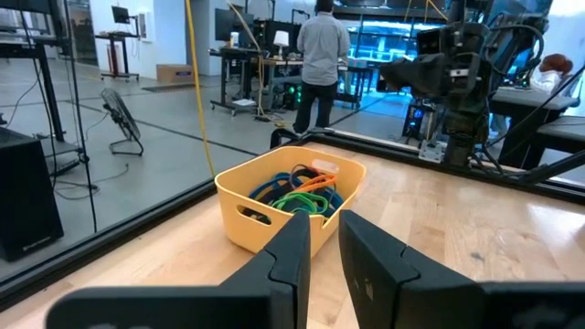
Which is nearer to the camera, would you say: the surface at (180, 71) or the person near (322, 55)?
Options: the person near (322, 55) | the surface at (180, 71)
the person near (322, 55)

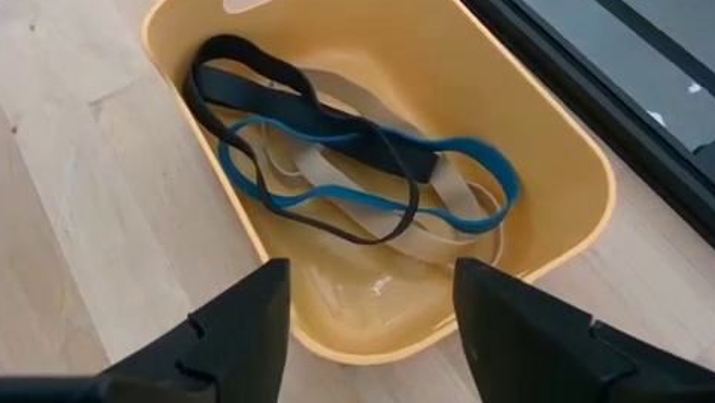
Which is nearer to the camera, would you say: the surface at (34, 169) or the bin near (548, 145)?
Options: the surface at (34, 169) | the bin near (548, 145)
the bin near (548, 145)

